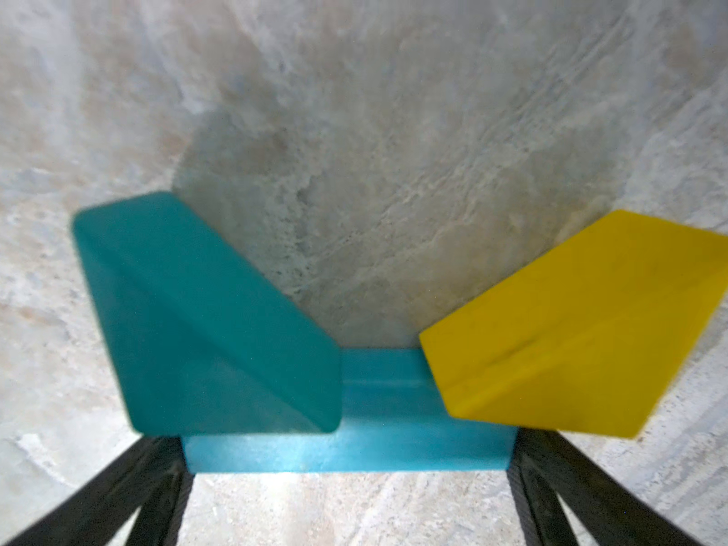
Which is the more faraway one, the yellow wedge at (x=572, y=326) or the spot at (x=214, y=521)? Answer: the spot at (x=214, y=521)
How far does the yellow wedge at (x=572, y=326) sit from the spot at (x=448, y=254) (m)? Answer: 0.03 m
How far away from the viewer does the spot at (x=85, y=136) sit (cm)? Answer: 6 cm
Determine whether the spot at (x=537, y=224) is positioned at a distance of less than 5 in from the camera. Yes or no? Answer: yes
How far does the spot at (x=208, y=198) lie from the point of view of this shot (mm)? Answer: 70 mm
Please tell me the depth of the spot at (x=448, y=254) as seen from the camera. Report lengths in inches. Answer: 3 in
